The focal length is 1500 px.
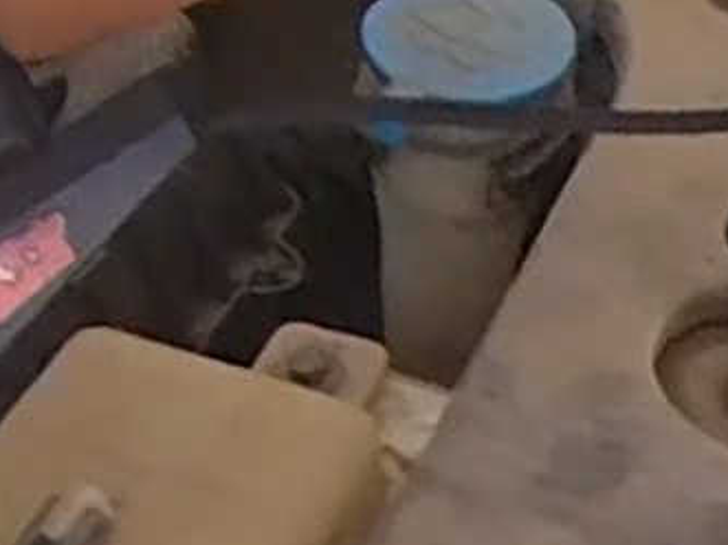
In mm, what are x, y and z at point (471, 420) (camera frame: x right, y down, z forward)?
(22, 31, 314)

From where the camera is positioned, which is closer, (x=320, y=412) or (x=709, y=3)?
(x=320, y=412)

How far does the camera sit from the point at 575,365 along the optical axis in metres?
0.322

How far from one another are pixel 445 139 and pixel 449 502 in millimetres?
135

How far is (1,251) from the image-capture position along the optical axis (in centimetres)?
26.1

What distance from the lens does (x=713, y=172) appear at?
365 millimetres

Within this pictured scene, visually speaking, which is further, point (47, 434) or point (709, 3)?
point (709, 3)

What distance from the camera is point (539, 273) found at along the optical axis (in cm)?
34.2

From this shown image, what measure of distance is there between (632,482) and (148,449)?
10.5 cm

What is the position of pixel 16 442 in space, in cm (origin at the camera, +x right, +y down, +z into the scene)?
(-7.7, 3.8, 33.0)

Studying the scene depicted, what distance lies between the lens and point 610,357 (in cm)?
32.5

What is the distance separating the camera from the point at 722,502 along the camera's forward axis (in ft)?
0.973

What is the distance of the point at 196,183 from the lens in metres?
0.583

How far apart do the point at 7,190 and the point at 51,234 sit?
0.011m

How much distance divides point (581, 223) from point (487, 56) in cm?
7.2

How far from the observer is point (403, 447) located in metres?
0.375

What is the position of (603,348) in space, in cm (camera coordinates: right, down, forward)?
(5.2, 1.6, 32.7)

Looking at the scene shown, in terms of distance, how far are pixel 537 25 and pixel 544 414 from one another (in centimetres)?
14.3

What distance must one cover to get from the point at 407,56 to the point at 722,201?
95mm

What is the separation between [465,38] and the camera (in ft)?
1.343
